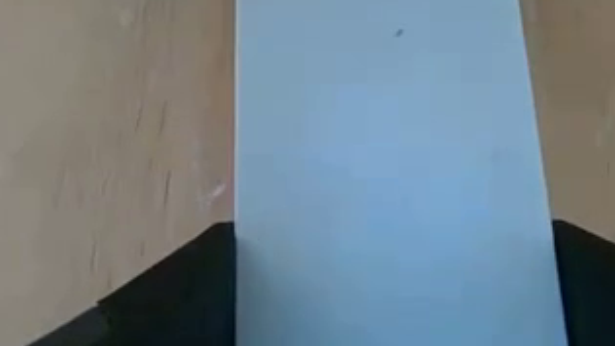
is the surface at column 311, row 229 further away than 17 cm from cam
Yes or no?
no
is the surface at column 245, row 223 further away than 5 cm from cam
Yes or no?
yes
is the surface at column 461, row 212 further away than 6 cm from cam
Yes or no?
yes
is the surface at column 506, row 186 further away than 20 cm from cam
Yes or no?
no
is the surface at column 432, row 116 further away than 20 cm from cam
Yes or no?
no
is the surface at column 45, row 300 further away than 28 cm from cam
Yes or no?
no
